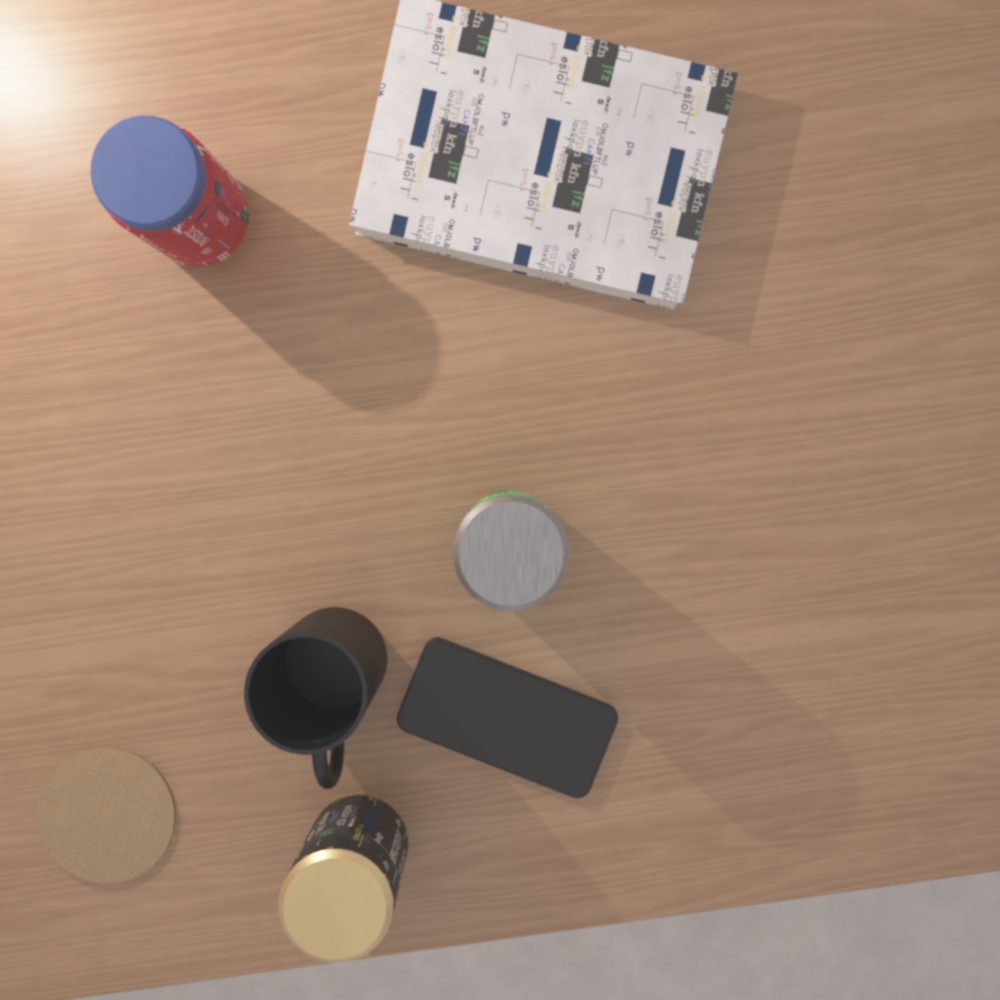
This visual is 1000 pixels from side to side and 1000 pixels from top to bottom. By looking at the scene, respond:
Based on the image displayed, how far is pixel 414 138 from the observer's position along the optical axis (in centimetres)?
66.6

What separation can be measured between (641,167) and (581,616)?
0.327 m

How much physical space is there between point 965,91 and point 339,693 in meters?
0.642

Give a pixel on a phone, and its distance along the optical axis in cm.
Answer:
(507, 717), 70.1 cm

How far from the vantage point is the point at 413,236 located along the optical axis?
2.193 feet

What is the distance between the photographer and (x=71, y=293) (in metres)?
0.698

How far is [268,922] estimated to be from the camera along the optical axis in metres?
0.715

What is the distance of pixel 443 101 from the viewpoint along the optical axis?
66.5 cm

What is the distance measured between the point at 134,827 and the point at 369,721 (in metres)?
0.193

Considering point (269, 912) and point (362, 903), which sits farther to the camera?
point (269, 912)

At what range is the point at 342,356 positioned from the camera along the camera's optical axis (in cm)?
70.0

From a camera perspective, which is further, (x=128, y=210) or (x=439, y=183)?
(x=439, y=183)

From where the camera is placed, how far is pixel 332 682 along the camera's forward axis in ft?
2.311

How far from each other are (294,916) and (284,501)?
285 millimetres

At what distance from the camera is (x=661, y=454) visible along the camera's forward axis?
703 mm

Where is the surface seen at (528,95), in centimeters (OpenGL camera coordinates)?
(2.0, 28.5, -66.5)

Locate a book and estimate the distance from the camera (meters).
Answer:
[542, 152], 0.666 meters

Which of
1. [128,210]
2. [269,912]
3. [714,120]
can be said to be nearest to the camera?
[128,210]

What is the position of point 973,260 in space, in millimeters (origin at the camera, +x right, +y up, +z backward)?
(350, 177, -698)
